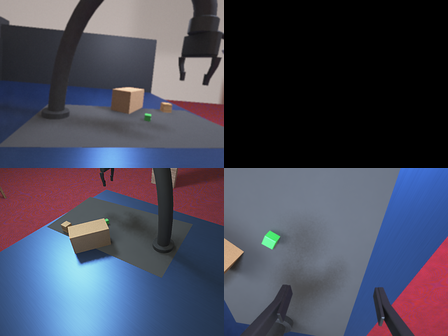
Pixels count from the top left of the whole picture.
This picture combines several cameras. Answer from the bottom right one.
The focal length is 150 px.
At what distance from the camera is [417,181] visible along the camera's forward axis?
0.699 ft

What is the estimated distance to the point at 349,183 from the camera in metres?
0.223

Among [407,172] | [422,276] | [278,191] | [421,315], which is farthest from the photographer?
[421,315]

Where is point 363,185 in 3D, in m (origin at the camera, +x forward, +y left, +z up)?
(0.223, -0.041, 0.098)

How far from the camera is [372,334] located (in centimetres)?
171.8

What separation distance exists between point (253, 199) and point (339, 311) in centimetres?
33.9

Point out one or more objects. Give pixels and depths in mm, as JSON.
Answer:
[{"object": "cube", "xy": [270, 239], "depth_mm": 273}]

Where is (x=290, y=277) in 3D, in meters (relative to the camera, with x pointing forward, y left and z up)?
(0.360, 0.109, -0.060)

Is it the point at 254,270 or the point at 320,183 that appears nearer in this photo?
the point at 320,183

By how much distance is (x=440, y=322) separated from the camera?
1440 mm

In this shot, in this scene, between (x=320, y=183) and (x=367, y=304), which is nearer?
(x=320, y=183)

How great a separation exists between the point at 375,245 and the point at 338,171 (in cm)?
14.2

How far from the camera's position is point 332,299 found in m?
0.393

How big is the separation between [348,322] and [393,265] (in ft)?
0.810

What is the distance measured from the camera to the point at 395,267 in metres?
0.309

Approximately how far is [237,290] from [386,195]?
17.22 inches

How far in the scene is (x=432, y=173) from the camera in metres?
0.205

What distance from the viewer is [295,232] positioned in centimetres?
28.5
